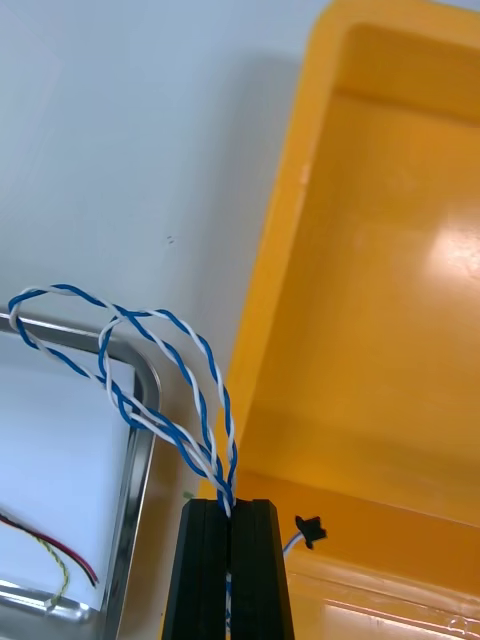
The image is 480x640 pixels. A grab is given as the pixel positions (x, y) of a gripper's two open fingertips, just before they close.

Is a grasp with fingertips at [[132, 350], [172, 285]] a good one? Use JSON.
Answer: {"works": true}

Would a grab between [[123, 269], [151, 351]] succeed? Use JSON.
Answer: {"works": true}

